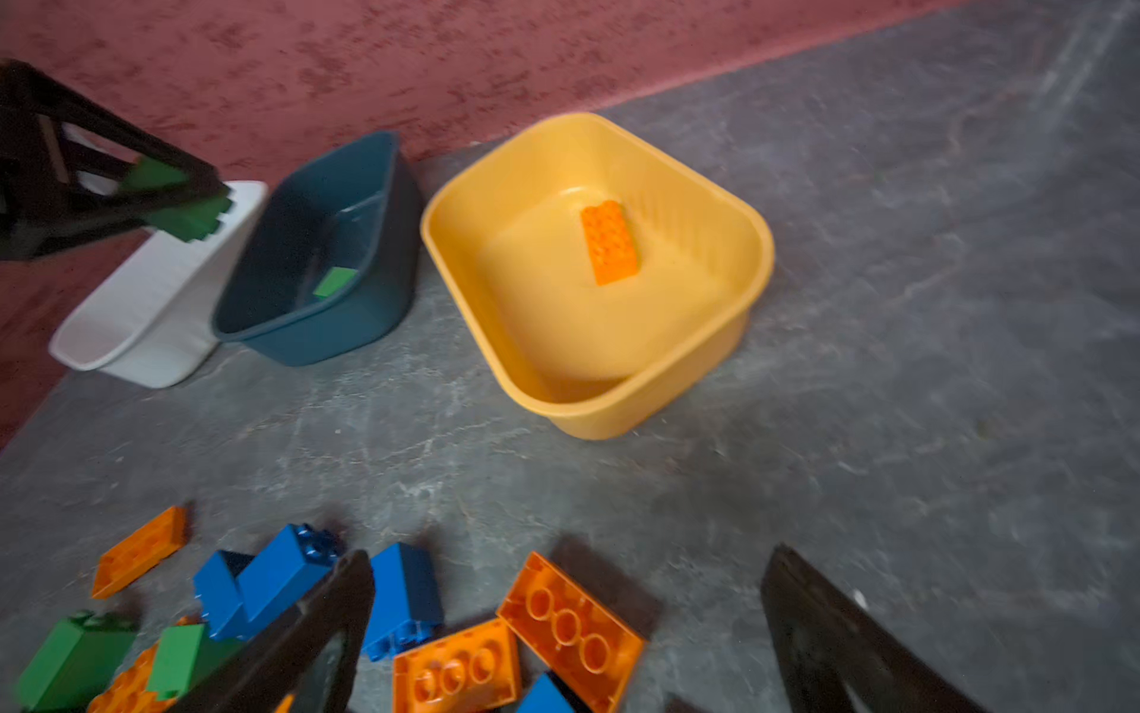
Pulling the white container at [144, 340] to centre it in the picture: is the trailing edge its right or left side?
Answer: Left.
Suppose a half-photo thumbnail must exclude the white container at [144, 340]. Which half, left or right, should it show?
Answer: Right.
